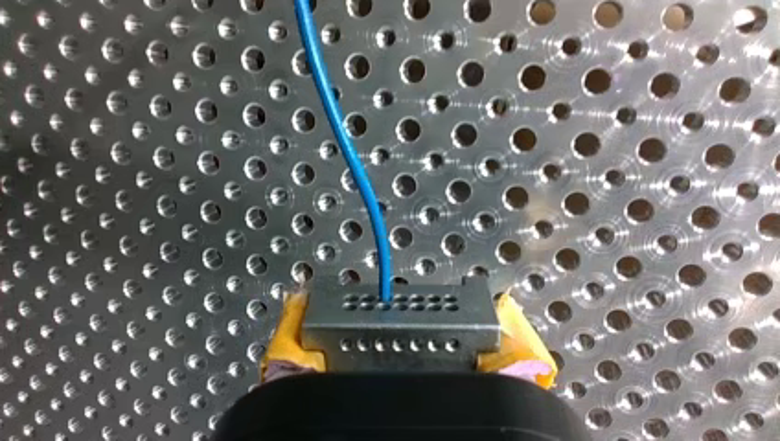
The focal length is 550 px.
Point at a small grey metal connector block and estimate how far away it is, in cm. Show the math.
Location: (425, 333)
Edges: (304, 324), (499, 324)
Size in pixels = 499 - 304 = 195 px
True size ≈ 4.1 cm
Distance = focal length · true size / size in pixels = 550 · 4.1 / 195 = 11.6 cm
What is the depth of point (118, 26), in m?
0.214
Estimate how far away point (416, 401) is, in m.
0.079
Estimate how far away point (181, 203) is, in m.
0.229
